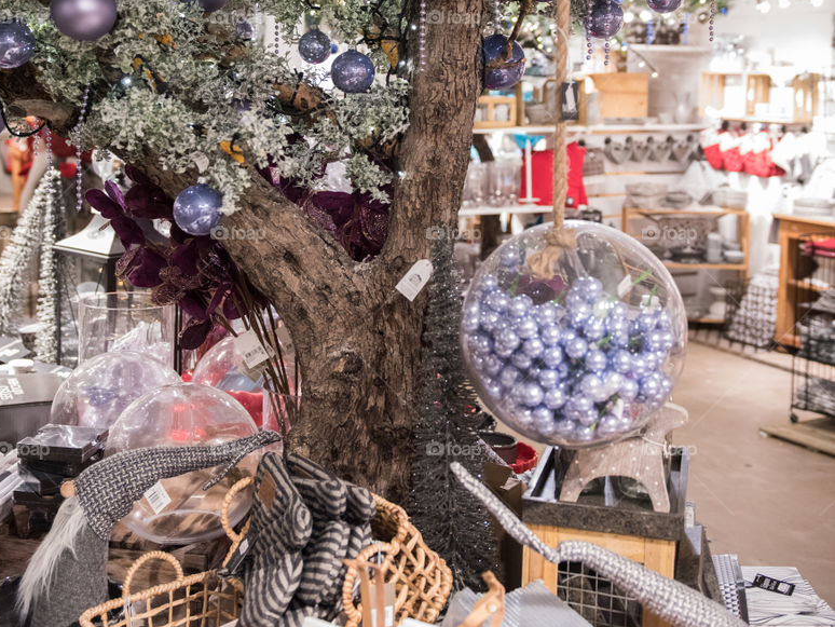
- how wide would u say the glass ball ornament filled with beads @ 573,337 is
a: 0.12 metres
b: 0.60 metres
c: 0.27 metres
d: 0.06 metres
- c: 0.27 metres
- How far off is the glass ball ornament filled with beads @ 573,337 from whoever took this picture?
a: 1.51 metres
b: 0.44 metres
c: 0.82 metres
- a: 1.51 metres
